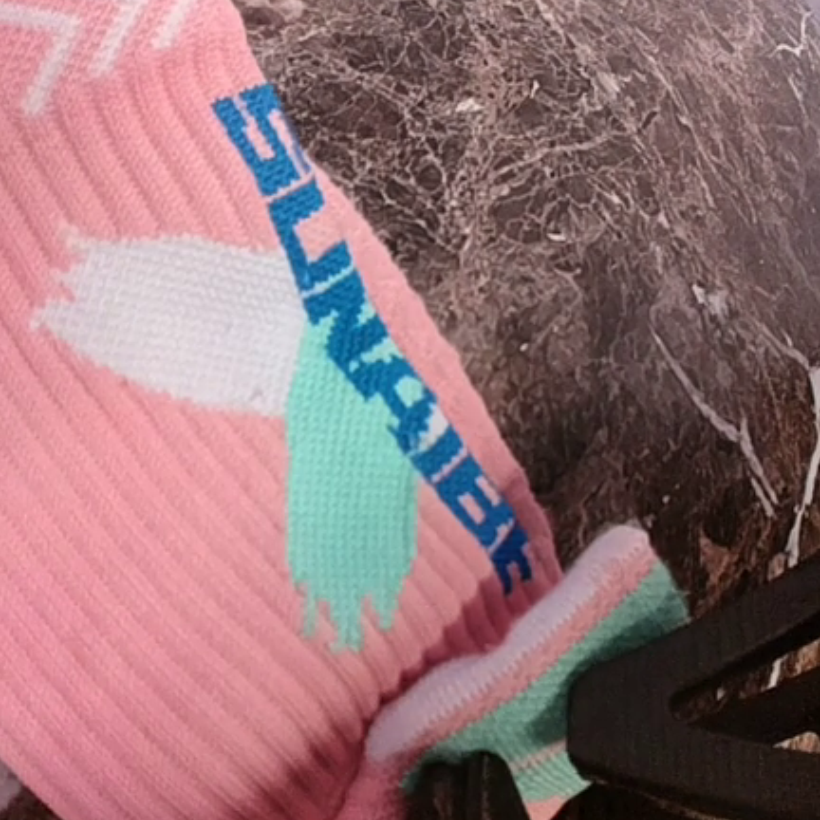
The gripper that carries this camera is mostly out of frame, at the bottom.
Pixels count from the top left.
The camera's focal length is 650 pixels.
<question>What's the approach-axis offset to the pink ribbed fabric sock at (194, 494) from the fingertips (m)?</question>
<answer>Around 0.012 m</answer>
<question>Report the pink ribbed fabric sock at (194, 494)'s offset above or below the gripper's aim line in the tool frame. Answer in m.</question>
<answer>0.043 m up</answer>
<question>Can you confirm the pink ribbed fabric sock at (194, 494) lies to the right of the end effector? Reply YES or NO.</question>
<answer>NO</answer>
